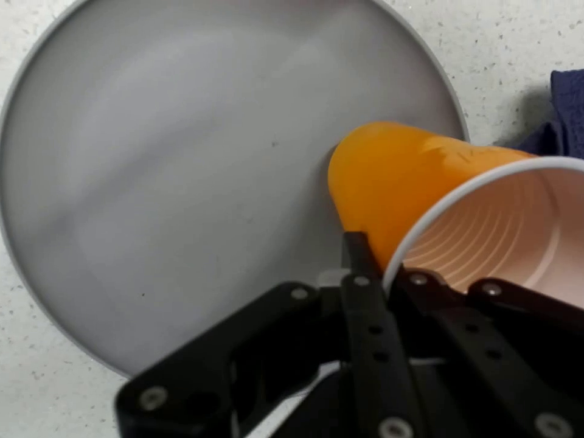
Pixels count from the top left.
Distance between the orange cup at (389,174) and the grey plate at (165,182) please
(Unit: m) -> around 0.139 m
Is the orange cup at (389,174) farther from the camera than the grey plate at (165,182)? True or false? -> false
Depth to the spot at pixel (403,142), please. (Unit: m) -> around 0.186 m
Checking: how far is the spot at pixel (14,373) from my camera right now in m? -> around 0.297 m
Do you think the spot at pixel (504,306) or the spot at pixel (0,345) is closer to the camera? -> the spot at pixel (504,306)
